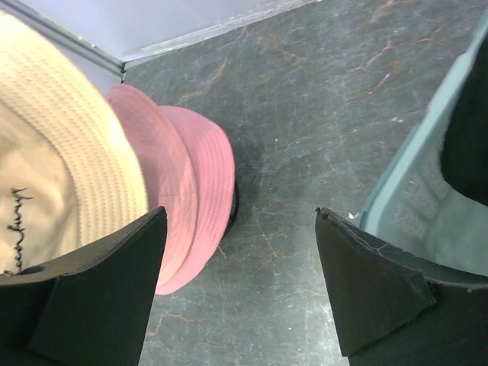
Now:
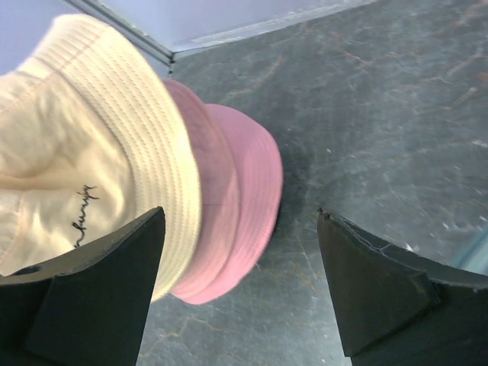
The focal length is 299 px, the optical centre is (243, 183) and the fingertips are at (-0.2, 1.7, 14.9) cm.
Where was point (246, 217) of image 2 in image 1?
[205, 204]
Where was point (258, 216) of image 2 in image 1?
[216, 202]
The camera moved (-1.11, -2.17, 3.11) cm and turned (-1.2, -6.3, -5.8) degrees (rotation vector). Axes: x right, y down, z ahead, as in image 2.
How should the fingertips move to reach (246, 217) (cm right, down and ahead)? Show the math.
Match in image 1: (205, 204)
Lens distortion: small
With the camera's turn undone = (205, 204) rotated by (1.2, 6.3, 5.8) degrees = (236, 195)
Shift in y = 195 - 217 = -22 px
Pixels from centre = 195 - 183 = 12 px
Depth = (focal length * move down - pixels from centre * move ahead) / shift = (299 * (-2.17) - 12 * 3.11) / (-22) = (-648.83 - 37.32) / (-22) = -686.15 / (-22) = 31.2 cm
Right of the camera = (x - centre x) * depth / focal length = (246 - 243) * 31.2 / 299 = 0.3 cm
Down from the camera = (y - centre y) * depth / focal length = (217 - 183) * 31.2 / 299 = 3.5 cm
From the fingertips = (right, down, depth) - fingertips = (0.3, 3.5, 31.2) - (-0.2, 1.7, 14.9) = (0.5, 1.8, 16.3) cm
Between the fingers? no
